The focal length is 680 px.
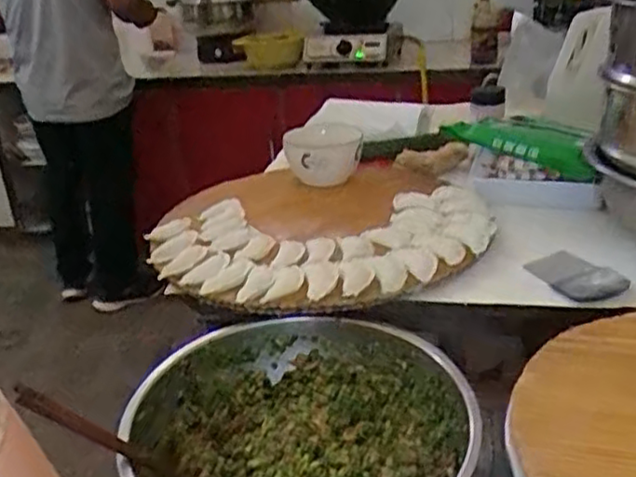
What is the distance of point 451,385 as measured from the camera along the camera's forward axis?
65.2 centimetres

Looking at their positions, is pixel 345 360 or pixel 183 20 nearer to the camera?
pixel 345 360

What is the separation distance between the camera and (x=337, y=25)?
7.010ft

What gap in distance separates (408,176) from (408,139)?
0.171 meters

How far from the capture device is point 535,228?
0.863 metres

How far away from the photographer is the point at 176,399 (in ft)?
2.221

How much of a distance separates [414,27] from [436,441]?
1.724 m

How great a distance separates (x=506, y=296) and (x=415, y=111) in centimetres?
51.5

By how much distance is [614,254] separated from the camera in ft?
2.564

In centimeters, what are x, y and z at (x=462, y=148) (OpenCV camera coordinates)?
(22.9, -14.3, 108.2)

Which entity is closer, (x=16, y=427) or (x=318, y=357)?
(x=16, y=427)

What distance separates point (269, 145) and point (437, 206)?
1.429 metres

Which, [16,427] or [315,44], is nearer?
[16,427]

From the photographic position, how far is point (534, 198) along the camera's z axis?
3.094 ft

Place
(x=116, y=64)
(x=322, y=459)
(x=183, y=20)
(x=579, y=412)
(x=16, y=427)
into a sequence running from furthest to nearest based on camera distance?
(x=183, y=20) > (x=116, y=64) > (x=322, y=459) > (x=579, y=412) > (x=16, y=427)

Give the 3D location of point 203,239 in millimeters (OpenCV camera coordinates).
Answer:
(-146, 2, 870)

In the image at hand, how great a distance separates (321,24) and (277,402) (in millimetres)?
1618

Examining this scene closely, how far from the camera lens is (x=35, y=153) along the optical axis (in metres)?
2.467

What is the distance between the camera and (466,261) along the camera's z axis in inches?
30.27

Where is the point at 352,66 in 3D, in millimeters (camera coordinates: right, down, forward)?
(103, -515, 2044)

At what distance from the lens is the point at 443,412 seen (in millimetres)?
643

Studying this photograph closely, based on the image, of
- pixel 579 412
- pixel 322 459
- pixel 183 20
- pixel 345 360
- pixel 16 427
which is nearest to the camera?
pixel 16 427

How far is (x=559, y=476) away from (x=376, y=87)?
5.171ft
